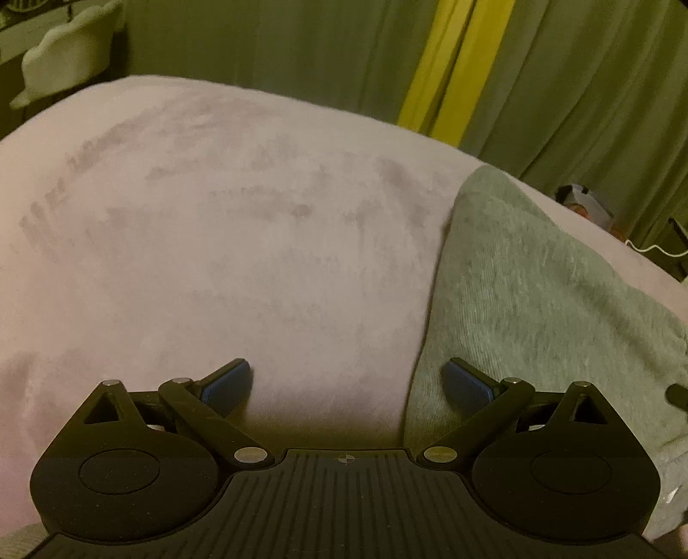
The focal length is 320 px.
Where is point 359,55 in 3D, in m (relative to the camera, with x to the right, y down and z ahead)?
(0.010, -0.719, 0.844)

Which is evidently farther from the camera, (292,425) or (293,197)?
(293,197)

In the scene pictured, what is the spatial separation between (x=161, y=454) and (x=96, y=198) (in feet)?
0.851

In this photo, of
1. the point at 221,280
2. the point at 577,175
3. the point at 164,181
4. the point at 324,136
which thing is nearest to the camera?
the point at 221,280

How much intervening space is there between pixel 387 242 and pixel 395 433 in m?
0.145

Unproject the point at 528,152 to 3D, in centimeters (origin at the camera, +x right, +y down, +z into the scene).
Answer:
(64.5, -48.1, 101.4)

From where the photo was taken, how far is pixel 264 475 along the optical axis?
54 mm

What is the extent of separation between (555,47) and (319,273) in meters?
1.156

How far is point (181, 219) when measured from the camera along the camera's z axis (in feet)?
0.695

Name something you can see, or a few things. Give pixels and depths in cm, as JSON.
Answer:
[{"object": "pink plush bed cover", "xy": [194, 258], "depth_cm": 19.5}]

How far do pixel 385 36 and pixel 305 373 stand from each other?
3.373 feet

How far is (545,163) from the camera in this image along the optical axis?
40.81 inches

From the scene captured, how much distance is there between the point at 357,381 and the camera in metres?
0.178

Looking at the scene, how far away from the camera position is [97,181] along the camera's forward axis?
0.705ft

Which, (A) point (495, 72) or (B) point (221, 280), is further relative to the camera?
(A) point (495, 72)

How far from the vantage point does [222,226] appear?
0.719ft

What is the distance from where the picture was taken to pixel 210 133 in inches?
11.46

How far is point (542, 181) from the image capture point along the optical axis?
1.096 metres
